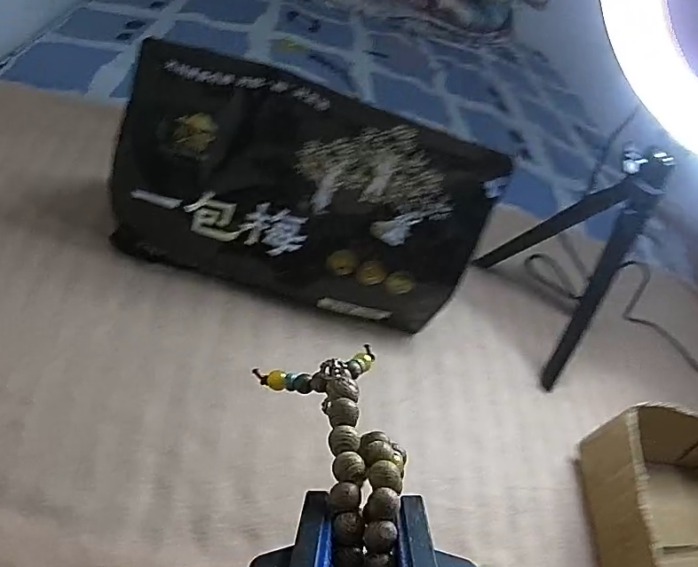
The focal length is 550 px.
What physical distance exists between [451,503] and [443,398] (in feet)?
0.254

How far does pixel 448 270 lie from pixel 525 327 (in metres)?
0.137

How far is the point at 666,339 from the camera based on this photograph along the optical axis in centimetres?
54.0

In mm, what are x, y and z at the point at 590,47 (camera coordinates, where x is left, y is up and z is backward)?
(-716, 747, -1449)

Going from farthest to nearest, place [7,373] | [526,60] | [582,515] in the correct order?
1. [526,60]
2. [582,515]
3. [7,373]

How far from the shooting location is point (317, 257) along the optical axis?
0.352 meters

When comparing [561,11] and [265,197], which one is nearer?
[265,197]

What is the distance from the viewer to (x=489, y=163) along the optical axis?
0.317 m

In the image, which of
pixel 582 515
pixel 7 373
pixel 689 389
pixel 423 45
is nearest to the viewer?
pixel 7 373

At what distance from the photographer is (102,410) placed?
0.269 metres

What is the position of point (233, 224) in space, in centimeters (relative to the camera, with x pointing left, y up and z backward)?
(7.2, 3.8, -33.8)

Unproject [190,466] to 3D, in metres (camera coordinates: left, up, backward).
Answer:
(0.084, -0.093, -0.266)

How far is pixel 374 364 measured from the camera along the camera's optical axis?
361 millimetres

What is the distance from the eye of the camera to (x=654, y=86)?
30.2 cm

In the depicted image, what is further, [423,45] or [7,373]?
[423,45]

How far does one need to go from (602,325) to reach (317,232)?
1.058 feet

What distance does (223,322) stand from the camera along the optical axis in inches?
13.40

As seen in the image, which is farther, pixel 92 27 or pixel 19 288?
pixel 92 27

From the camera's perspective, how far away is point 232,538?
24.7 centimetres

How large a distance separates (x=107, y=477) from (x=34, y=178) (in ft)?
0.826

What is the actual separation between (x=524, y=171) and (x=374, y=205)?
0.456 meters

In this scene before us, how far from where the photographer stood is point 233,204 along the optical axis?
0.332 metres

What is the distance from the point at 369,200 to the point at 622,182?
0.193 meters
